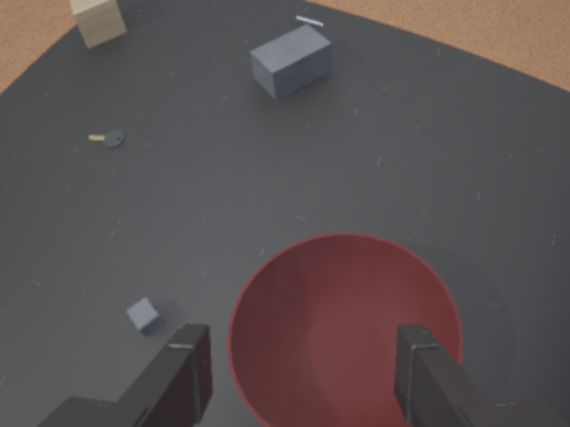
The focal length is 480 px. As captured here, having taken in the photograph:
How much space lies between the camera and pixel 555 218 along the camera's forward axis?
17.32 inches

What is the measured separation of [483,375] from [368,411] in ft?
0.343

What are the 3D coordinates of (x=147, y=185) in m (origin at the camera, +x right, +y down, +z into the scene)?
(-0.146, -0.029, 0.499)

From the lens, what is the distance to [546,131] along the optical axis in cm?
49.7

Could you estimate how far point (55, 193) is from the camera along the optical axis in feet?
1.653

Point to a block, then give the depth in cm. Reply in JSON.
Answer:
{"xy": [292, 61], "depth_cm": 51.7}

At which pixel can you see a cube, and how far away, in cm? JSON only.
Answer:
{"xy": [145, 317], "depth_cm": 40.0}

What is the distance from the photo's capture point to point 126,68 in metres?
0.601

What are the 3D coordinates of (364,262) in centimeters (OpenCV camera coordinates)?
(6.7, 4.2, 40.1)

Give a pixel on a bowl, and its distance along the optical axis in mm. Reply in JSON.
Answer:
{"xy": [333, 340], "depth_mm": 398}

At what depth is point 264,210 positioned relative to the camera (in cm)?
47.3

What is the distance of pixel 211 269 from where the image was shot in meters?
0.444

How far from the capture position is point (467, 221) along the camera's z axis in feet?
1.470

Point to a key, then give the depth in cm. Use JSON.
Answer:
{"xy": [111, 139], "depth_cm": 53.3}

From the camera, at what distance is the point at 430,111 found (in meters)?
0.523
